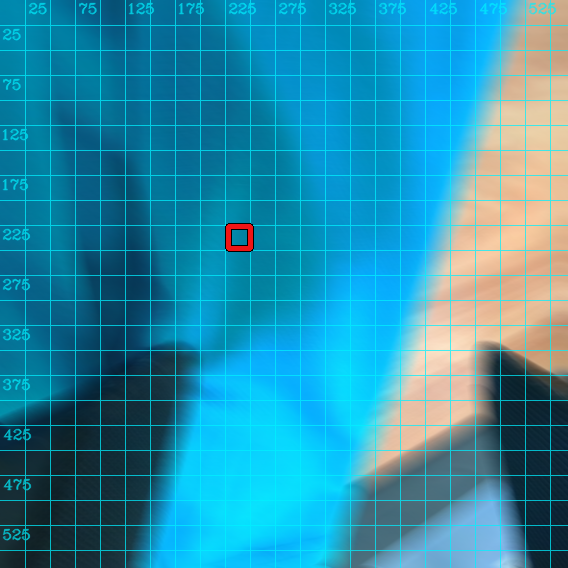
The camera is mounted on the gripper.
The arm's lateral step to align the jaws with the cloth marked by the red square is 25 mm left.
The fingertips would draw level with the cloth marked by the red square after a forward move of 15 mm.
